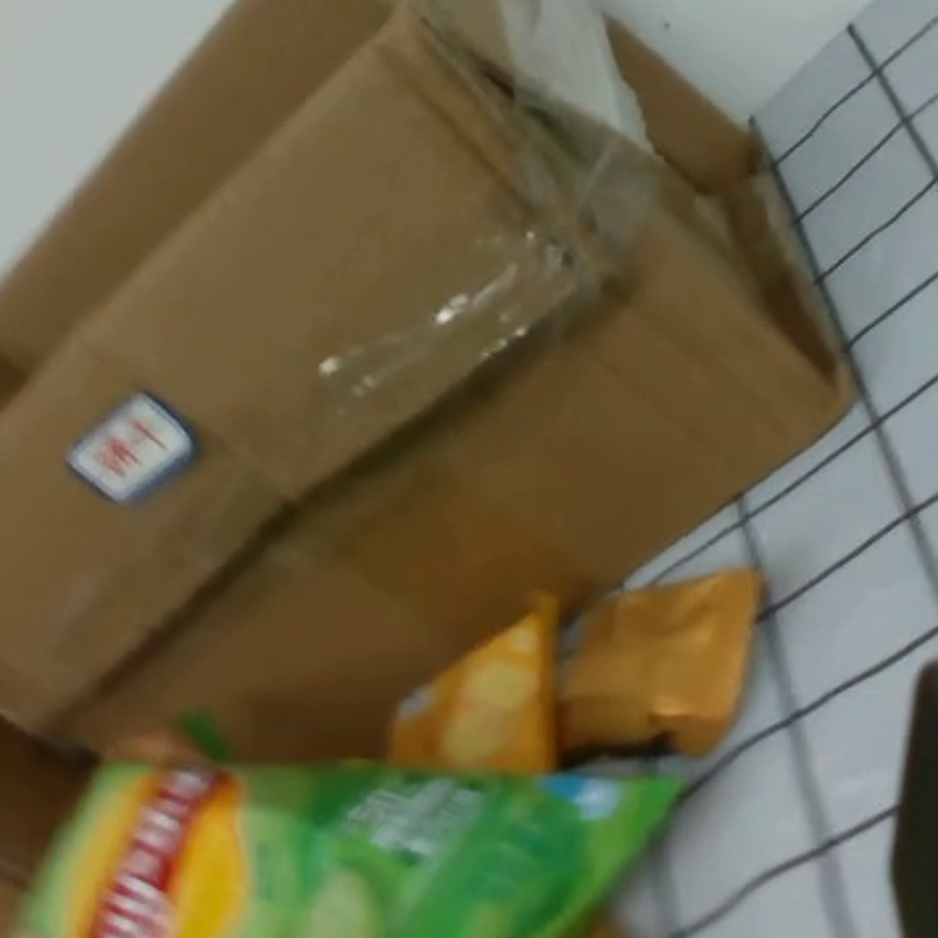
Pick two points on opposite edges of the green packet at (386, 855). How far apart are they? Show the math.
Real span ≈ 15.5 cm
Edge pixels: (51, 855), (633, 855)
Span in the image = 633 - 51 = 582 px
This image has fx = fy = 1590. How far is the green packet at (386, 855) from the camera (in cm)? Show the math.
Depth = focal length · real span / span in the image = 1590 · 15.5 / 582 = 42.3 cm
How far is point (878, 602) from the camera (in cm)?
42.1
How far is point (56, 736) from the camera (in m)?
0.53
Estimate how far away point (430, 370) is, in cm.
43.6
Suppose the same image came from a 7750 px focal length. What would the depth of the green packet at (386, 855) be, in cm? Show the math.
Depth = focal length · real span / span in the image = 7750 · 15.5 / 582 = 206.4 cm
